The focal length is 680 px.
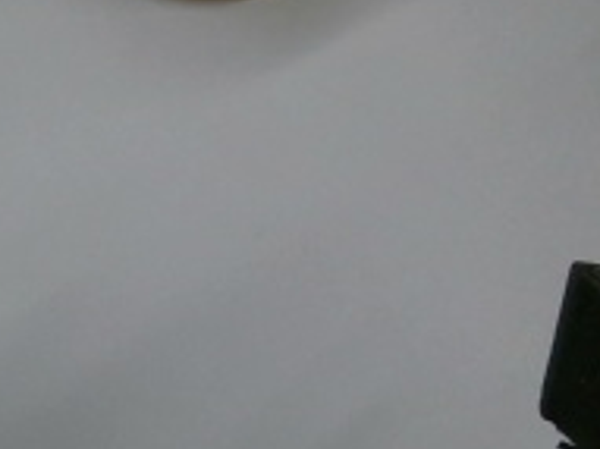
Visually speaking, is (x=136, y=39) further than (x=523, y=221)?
Yes

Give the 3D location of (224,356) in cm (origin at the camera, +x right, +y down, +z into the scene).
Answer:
(-2.1, 3.7, 19.0)

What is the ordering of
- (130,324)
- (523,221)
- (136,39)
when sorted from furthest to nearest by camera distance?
(136,39) > (523,221) > (130,324)

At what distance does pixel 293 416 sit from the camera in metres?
0.183

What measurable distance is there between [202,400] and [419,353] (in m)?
0.066

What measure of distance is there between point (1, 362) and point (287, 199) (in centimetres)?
10.9

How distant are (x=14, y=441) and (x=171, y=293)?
6.3 centimetres

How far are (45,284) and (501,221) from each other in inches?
6.07

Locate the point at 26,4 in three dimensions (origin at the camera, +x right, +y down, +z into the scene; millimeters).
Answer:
(-114, -93, 278)

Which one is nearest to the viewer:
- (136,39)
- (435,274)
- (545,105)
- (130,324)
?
(130,324)

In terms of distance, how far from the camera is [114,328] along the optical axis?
0.187 metres

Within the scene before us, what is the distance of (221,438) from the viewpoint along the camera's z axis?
0.570ft

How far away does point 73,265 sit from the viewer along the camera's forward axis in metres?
0.198

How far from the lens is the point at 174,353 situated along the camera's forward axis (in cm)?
18.7

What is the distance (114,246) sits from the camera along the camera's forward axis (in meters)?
0.206

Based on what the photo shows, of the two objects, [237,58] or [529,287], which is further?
[237,58]

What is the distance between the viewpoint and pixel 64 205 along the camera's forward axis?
0.212 metres

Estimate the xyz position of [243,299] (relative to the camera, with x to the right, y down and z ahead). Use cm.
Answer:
(-1.7, 2.3, 20.4)

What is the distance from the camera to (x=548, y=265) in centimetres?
24.1

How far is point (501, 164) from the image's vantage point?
0.270 meters

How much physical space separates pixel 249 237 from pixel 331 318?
0.038 meters

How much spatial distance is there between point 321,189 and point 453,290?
0.179ft

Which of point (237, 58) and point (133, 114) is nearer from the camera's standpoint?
point (133, 114)
